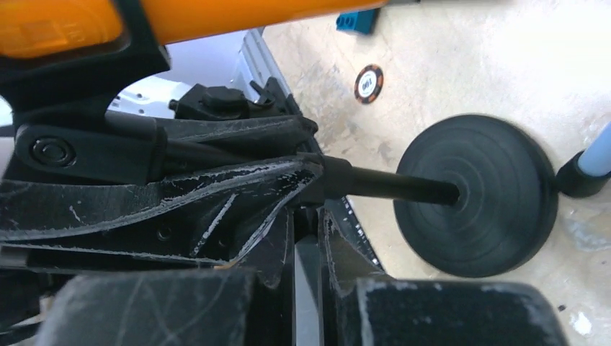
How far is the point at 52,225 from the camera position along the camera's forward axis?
11.3 cm

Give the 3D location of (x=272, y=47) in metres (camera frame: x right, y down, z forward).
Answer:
(-0.066, -0.222, 0.536)

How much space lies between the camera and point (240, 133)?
13.1cm

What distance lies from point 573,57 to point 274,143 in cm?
18.1

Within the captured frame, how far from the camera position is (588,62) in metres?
0.172

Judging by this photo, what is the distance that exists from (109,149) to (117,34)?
0.133 feet

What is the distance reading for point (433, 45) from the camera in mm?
260

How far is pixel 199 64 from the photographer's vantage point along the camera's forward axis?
0.647 meters

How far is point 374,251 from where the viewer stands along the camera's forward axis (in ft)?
0.979

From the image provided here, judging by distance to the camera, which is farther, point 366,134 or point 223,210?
point 366,134

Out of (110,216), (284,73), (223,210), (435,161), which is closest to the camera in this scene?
(110,216)

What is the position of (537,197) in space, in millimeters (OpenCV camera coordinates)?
(130, 11, 179)

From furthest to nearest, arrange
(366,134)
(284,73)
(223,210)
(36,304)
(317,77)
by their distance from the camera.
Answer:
(284,73) > (317,77) > (366,134) > (36,304) > (223,210)

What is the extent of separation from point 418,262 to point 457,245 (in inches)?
1.92

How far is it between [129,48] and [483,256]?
0.216m

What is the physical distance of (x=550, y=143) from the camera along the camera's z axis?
184 mm

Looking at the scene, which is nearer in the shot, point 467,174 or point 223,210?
point 223,210

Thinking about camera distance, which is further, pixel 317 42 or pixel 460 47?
pixel 317 42

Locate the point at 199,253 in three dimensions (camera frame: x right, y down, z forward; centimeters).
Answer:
(-5.5, 3.8, 15.4)

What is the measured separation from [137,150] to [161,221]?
52 mm

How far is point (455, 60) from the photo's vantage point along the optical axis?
0.792ft

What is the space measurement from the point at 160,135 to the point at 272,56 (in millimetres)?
462

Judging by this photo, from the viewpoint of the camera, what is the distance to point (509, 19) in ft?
0.688
